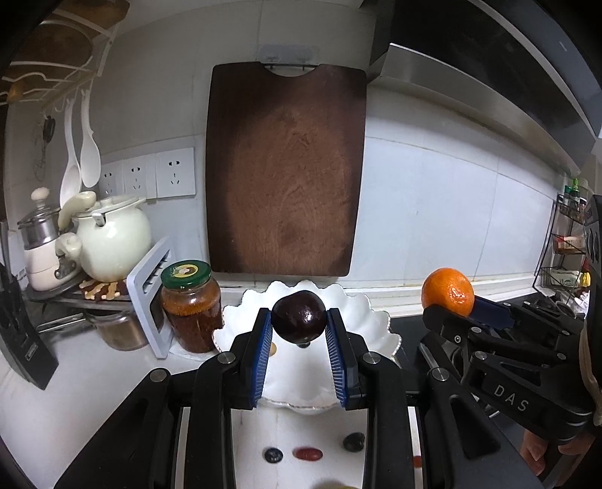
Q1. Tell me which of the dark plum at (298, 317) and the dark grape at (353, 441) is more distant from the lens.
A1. The dark grape

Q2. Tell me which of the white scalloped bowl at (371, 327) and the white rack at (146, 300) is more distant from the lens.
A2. The white scalloped bowl

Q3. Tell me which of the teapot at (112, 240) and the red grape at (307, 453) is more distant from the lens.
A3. The teapot

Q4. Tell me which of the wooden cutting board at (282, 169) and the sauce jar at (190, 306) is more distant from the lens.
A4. The wooden cutting board

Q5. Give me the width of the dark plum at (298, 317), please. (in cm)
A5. 2.9 cm

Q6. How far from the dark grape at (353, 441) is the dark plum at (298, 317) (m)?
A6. 0.228 m

